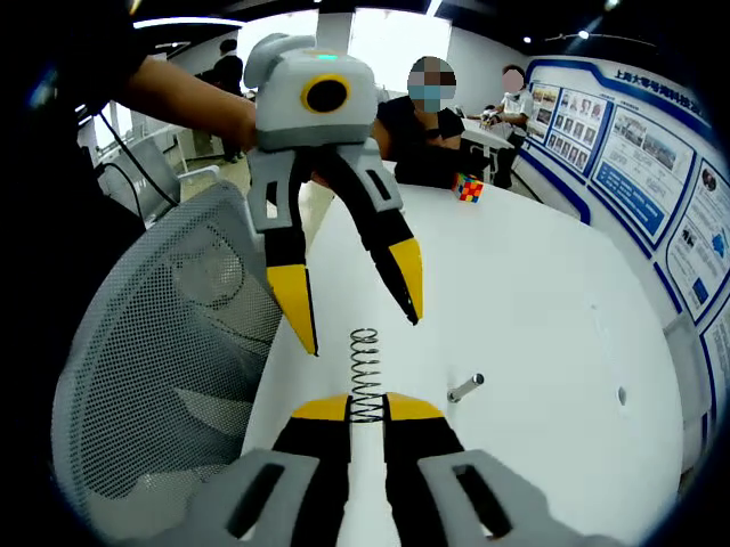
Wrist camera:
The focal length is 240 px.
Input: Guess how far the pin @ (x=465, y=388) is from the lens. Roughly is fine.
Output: 20cm from the camera.
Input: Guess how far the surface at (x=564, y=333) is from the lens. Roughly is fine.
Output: 30cm from the camera.
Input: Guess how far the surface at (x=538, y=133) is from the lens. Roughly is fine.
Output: 246cm from the camera.
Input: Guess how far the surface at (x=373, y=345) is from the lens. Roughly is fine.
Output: 27cm from the camera.
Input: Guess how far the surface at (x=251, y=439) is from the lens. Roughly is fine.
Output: 18cm from the camera.
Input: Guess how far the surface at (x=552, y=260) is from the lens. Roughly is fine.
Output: 44cm from the camera.
